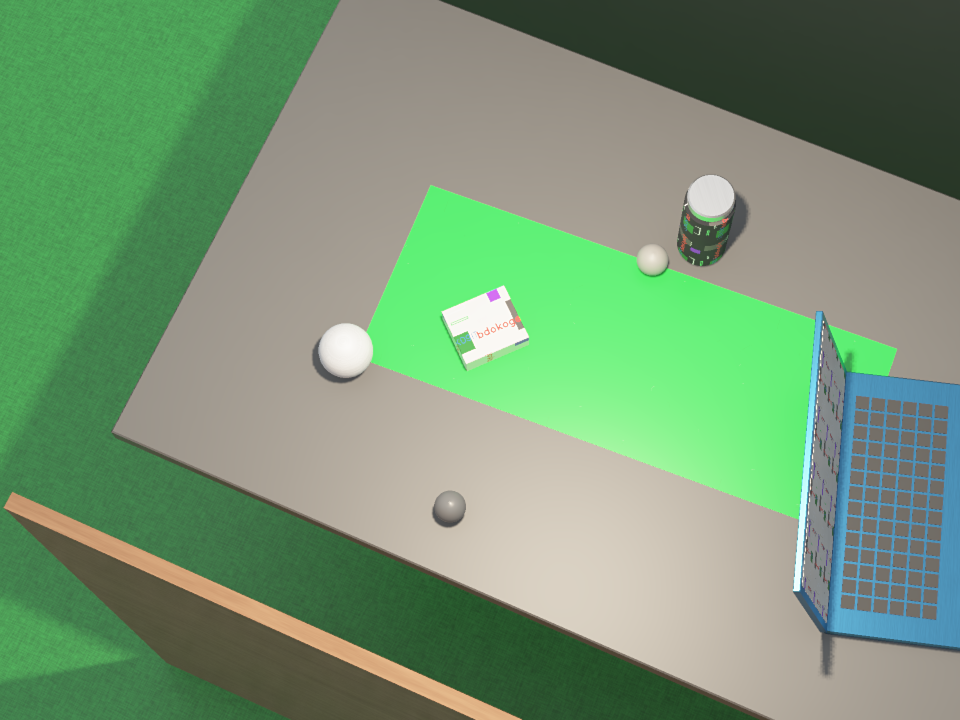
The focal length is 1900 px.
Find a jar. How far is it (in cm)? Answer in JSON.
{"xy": [706, 220], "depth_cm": 225.4}
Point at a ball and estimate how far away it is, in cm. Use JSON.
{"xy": [345, 350], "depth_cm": 229.6}
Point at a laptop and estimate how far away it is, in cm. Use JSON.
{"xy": [879, 504], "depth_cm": 226.9}
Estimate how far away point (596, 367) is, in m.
2.35
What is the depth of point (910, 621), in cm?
222.3
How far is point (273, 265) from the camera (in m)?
2.40
